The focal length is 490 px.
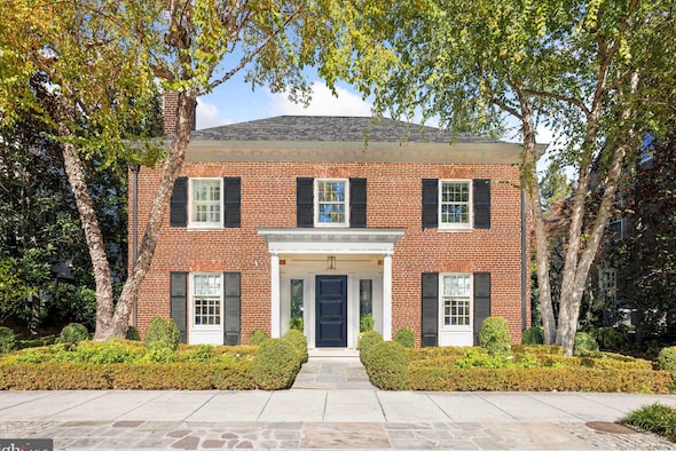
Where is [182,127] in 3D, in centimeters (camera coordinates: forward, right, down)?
(1249, -399, -252)

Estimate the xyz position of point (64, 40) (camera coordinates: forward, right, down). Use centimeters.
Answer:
(1137, -639, -433)

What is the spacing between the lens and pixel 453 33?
11526 millimetres

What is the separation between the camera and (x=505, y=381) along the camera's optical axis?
961cm

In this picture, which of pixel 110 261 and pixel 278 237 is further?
pixel 110 261

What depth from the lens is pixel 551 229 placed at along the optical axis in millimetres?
22051

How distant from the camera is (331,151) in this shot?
53.2 feet

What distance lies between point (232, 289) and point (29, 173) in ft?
31.8

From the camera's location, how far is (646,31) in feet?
35.5

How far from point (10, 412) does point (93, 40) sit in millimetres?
9545

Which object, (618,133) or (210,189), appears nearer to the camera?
(618,133)

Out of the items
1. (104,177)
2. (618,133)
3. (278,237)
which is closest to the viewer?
(618,133)

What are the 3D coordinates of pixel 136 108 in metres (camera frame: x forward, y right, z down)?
(11.86, -4.90, -2.86)

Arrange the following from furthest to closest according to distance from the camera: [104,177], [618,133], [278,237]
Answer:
[104,177] > [278,237] > [618,133]

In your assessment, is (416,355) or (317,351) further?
(317,351)

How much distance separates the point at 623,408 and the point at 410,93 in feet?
26.6

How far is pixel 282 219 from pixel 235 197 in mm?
1718

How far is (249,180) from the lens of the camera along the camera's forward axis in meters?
16.3

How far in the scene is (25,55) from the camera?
11.3 m

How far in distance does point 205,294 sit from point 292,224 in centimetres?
369

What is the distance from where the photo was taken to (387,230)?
48.1 feet

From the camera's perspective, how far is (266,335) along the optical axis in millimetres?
15141

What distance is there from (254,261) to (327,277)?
8.39 feet
